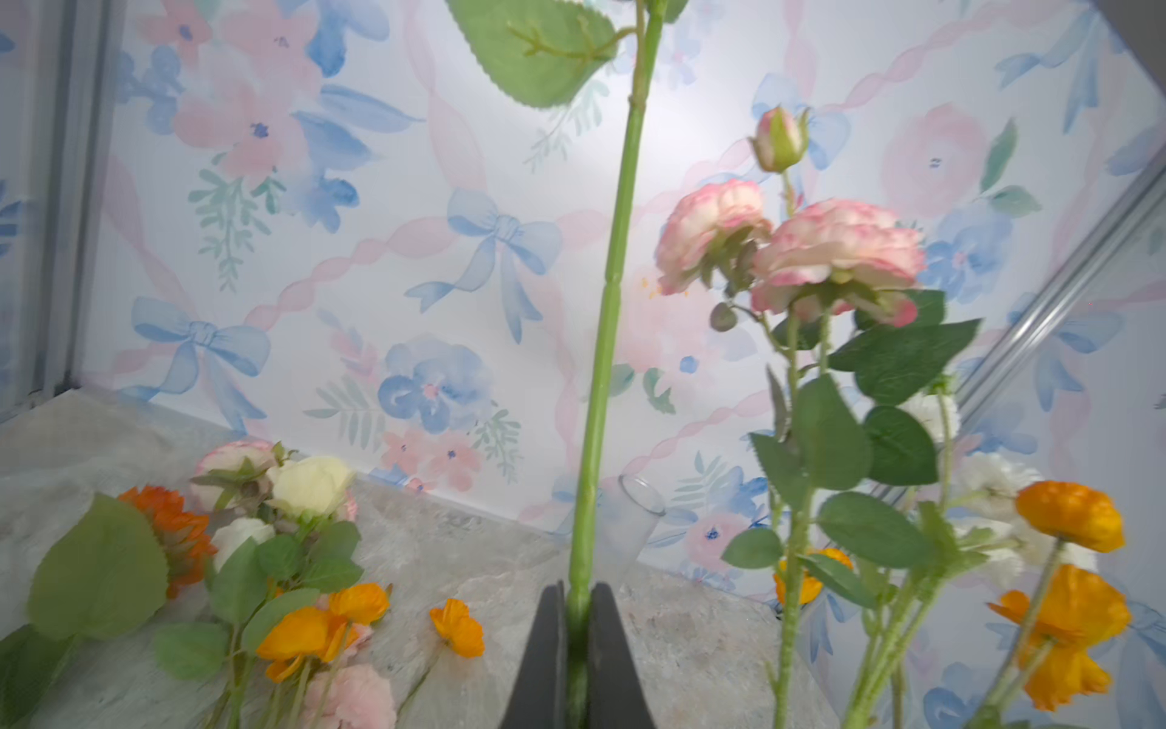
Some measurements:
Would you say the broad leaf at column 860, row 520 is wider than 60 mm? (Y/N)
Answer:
N.
